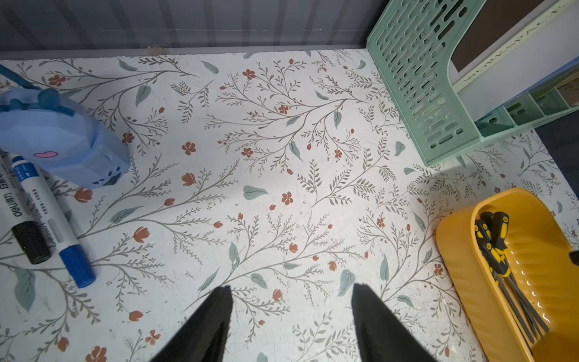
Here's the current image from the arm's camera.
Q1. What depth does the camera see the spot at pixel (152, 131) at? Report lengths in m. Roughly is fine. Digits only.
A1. 0.25

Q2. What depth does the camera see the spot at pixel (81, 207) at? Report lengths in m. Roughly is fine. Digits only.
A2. 0.21

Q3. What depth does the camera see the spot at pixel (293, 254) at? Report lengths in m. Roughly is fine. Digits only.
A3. 0.25

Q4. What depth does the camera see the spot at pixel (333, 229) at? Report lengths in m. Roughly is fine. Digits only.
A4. 0.27

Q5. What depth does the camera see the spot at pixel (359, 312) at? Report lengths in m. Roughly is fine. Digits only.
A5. 0.08

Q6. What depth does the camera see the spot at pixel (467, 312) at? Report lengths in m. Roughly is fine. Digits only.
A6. 0.27

